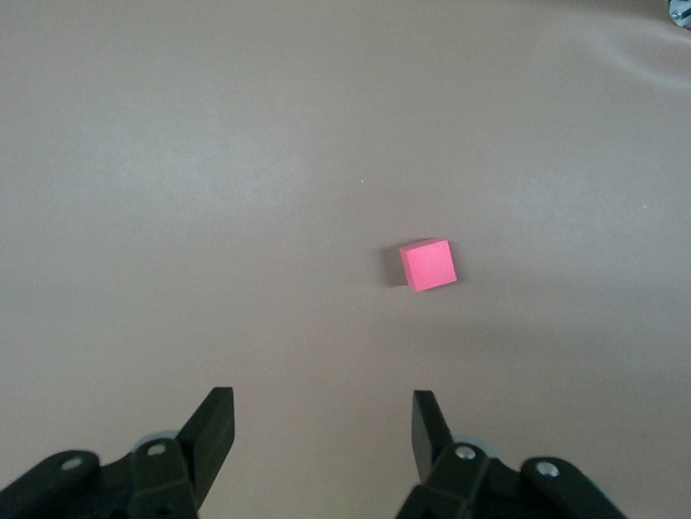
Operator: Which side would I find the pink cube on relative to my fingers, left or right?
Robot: In the photo, the pink cube is found to the right of the gripper.
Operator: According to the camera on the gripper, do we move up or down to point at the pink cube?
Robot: Pointing the TCP at the pink cube means moving it in the image up.
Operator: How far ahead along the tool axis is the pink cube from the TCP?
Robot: Looking down the gripper's axis, the fingertips are behind the pink cube by 42 cm.
